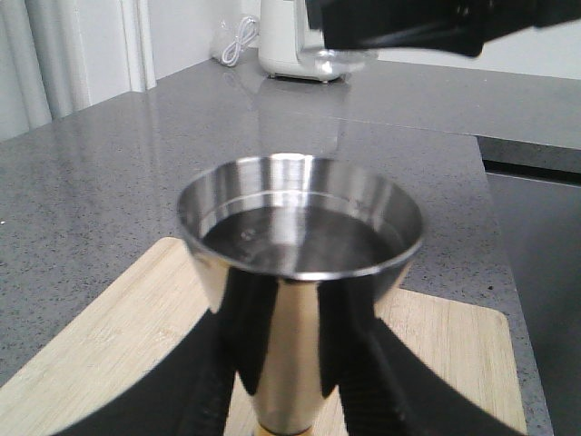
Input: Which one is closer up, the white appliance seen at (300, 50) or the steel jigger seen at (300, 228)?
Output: steel jigger
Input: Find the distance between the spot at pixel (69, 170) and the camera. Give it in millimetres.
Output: 531
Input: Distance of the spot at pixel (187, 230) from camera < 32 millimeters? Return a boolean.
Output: false
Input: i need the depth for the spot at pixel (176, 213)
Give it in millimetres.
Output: 78
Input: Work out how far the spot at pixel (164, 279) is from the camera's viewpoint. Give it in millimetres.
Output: 333
